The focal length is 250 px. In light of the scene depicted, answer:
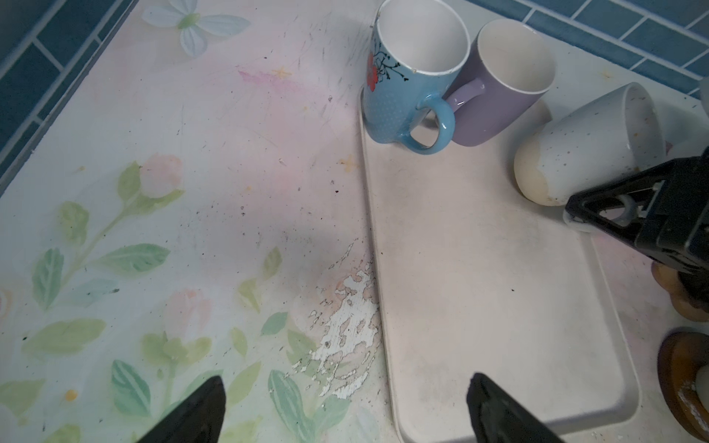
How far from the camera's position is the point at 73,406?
0.636 feet

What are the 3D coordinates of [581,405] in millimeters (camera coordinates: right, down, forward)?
(243, 163, 255)

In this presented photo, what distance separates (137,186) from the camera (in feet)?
0.80

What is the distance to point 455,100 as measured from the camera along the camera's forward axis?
0.25m

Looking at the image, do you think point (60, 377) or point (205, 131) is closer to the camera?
point (60, 377)

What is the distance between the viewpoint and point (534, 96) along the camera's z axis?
0.24 meters

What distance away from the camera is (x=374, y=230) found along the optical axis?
0.855ft

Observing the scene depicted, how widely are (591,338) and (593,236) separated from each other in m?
0.12

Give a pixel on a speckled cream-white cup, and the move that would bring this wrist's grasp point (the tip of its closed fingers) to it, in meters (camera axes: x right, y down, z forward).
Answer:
(587, 145), offset (0.219, -0.128, 0.131)

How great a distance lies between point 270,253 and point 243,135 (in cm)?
12.9

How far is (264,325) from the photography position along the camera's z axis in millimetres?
229

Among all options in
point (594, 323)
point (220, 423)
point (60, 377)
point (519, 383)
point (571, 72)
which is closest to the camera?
point (220, 423)

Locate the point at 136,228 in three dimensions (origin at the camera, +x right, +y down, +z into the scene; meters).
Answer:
(-0.197, -0.007, 0.233)

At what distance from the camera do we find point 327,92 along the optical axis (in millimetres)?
306

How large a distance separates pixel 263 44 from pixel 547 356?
468mm

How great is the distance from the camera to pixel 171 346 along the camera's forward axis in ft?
0.70

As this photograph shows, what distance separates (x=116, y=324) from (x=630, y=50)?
2.645 feet

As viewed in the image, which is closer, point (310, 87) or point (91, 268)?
point (91, 268)
